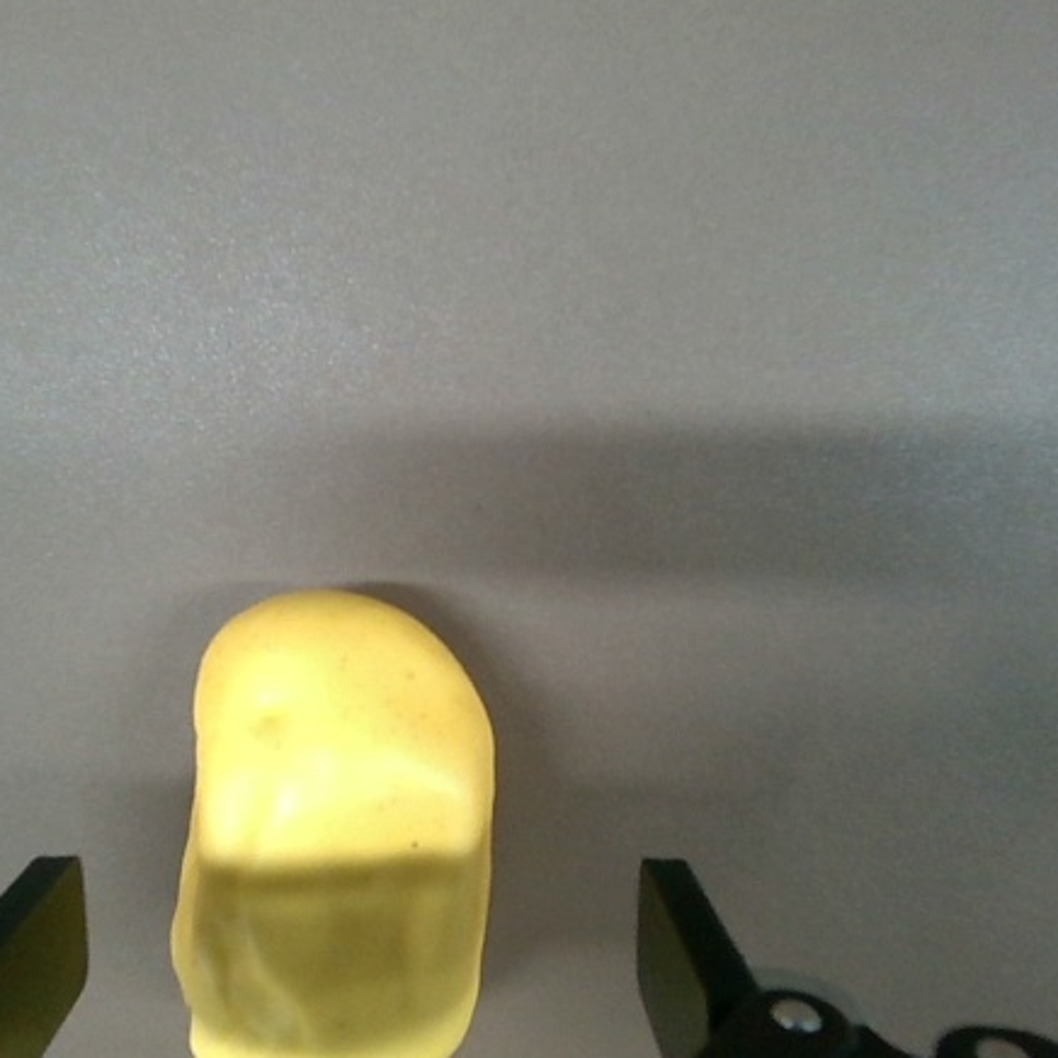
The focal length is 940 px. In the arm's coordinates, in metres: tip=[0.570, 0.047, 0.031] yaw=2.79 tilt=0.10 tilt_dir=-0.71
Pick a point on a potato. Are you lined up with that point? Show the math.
Potato: pixel (338, 874)
Spot straight below the gripper: (363, 921)
Gap right in the image ≈ -0.001 m
Gap up in the image ≈ 0.015 m
Image right, in the arm's axes = (cos(yaw), sin(yaw)) = (cos(2.79), sin(2.79)) = (-0.939, 0.344)
Image up, in the arm's axes = (-sin(yaw), cos(yaw)) = (-0.344, -0.939)
Move = gap right · image right + gap up · image up = -0.001 · (-0.939, 0.344) + 0.015 · (-0.344, -0.939) = (-0.004, -0.014) m
Target = tip + move = (0.570, 0.047) + (-0.004, -0.014) = (0.566, 0.033) m
Distance to move = √((-0.004)² + (-0.014)²) = 0.015 m
Lined up (within 0.02 m)? 0.015 < 0.02, so yes
